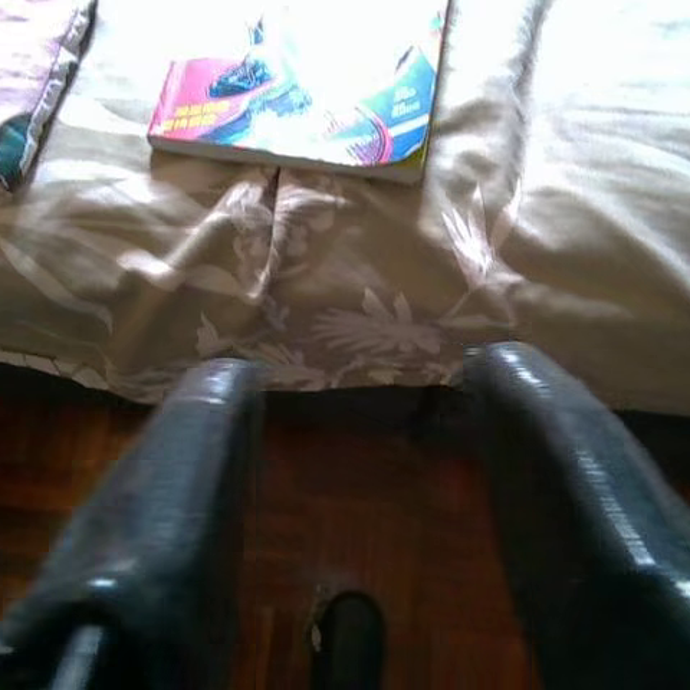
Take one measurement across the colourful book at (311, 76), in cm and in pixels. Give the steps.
Actual span ≈ 12.2 cm
Edges: (178, 60), (434, 92)
Span in pixels = √((434 - 178)² + (92 - 60)²) = 258 px
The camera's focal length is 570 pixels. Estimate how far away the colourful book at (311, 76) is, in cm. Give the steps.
Distance from the camera = focal length · actual span / span in pixels = 570 · 12.2 / 258 = 27.0 cm
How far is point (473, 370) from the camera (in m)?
0.095
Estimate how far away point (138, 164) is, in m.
0.270
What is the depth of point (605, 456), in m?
0.065
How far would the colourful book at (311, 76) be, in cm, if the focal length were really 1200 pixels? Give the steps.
Distance from the camera = focal length · actual span / span in pixels = 1200 · 12.2 / 258 = 56.7 cm
